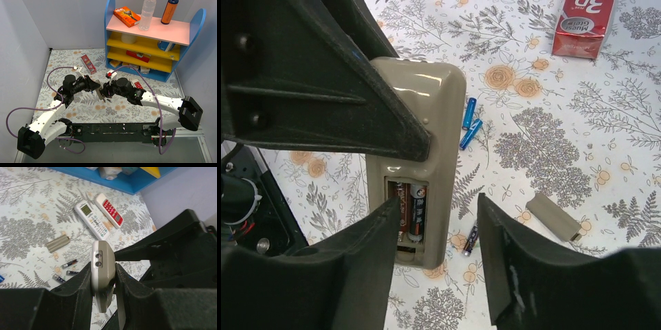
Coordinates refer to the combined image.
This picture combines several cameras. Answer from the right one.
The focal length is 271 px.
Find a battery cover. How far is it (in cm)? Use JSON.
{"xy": [554, 216], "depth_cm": 28.9}
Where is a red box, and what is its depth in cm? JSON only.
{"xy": [583, 24], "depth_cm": 31.8}
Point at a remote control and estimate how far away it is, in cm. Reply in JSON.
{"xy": [441, 137], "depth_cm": 12.7}
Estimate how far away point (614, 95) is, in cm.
31.9
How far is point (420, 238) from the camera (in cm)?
16.5
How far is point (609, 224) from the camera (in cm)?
27.7
